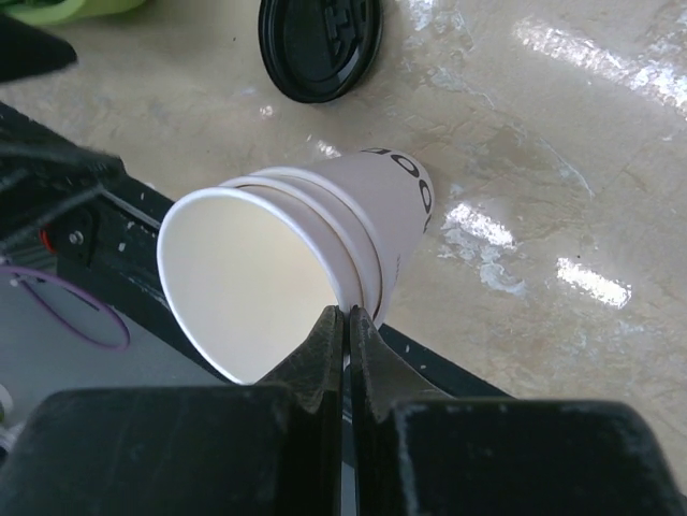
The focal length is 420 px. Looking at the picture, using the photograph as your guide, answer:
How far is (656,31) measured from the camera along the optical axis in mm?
224

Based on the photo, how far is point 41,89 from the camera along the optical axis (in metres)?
0.401

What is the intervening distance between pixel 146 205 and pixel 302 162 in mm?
175

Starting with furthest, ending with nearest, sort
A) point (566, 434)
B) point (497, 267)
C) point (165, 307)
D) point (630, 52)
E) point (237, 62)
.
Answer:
1. point (165, 307)
2. point (237, 62)
3. point (497, 267)
4. point (630, 52)
5. point (566, 434)

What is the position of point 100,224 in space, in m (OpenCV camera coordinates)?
(-0.255, -0.041, 0.424)

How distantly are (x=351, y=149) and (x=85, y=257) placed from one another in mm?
319

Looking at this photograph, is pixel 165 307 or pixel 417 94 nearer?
pixel 417 94

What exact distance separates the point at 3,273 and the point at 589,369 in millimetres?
629

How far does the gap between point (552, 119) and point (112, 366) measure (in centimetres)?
50.8

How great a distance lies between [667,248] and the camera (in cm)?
25.4

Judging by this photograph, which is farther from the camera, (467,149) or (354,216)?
(467,149)

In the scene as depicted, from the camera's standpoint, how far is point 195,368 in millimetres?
435

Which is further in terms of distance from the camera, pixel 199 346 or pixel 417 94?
pixel 417 94

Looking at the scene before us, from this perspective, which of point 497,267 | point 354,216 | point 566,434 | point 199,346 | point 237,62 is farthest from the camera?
point 237,62

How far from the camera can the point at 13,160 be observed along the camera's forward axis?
0.154m

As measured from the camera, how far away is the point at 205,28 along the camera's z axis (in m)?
0.318

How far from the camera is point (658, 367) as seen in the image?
0.278 meters

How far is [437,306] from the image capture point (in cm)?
32.3

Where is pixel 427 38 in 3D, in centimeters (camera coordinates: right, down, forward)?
(4.8, -14.3, 26.5)

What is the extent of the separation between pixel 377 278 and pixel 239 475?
0.131 meters

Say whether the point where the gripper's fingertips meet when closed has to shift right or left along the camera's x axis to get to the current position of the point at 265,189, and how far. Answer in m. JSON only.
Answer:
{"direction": "left", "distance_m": 0.028}

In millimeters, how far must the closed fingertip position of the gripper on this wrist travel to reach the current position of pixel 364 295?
9

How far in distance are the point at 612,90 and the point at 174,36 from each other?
314 millimetres

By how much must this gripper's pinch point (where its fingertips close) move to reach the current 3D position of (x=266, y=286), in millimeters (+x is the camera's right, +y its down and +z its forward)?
(-38, -8, 47)

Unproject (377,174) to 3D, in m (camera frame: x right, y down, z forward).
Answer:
(0.012, -0.043, 0.201)

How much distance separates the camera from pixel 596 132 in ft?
0.815

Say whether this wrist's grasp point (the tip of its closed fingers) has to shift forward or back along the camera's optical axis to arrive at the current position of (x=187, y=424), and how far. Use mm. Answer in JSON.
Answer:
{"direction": "back", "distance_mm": 117}
